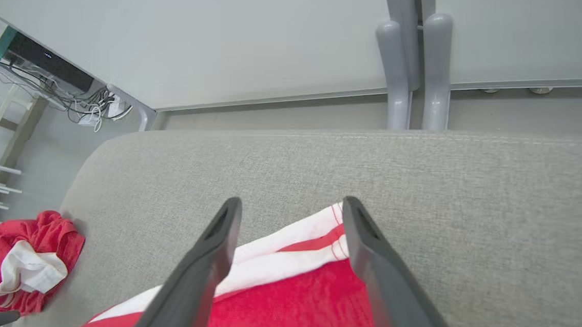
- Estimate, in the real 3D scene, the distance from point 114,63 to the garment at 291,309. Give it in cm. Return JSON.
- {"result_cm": 90}
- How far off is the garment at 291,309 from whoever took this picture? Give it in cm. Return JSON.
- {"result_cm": 16}
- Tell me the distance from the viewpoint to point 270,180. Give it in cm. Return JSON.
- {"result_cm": 23}
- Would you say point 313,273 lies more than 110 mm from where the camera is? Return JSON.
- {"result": true}
